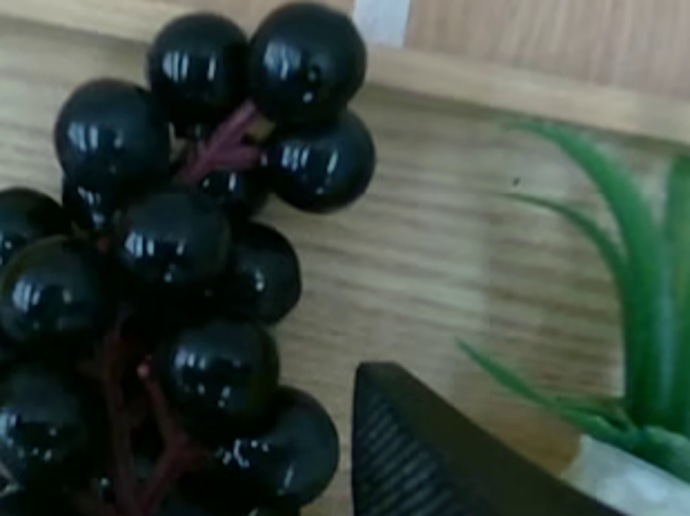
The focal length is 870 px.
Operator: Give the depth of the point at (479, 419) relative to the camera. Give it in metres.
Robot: 0.187
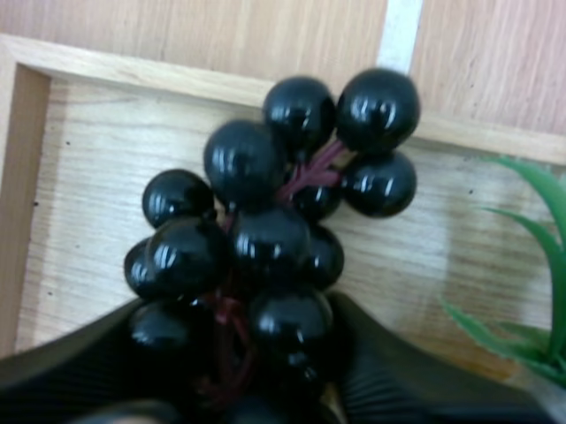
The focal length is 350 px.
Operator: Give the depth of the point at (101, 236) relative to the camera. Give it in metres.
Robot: 0.129
